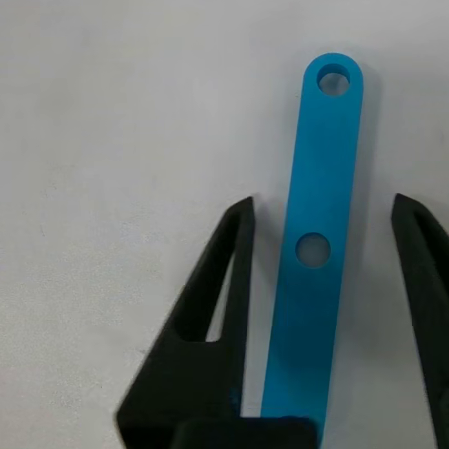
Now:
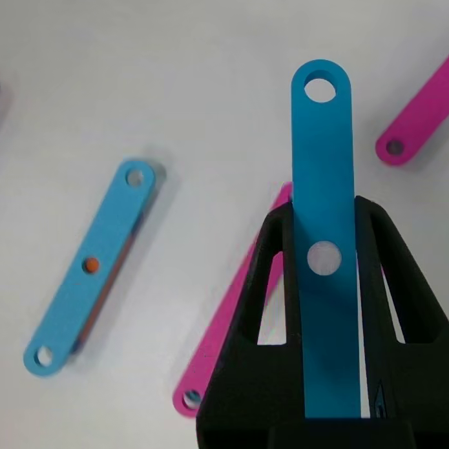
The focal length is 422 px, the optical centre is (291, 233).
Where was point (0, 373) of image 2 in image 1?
out of view
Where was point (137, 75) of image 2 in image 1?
out of view
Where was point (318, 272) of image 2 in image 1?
moved
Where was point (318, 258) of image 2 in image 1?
moved
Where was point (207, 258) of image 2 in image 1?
out of view
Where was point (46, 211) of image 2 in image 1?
out of view
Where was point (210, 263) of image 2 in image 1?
out of view
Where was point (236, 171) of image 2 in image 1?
out of view
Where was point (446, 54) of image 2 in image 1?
out of view
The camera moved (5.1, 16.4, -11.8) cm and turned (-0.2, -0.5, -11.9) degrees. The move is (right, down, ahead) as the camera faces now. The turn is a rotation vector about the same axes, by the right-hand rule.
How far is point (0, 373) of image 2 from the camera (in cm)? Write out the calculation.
Same point in image 1: out of view, so can't triangulate
Depth ≈ 21.9 cm
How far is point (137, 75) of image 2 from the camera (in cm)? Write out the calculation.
Same point in image 1: out of view, so can't triangulate
Depth ≈ 23.3 cm
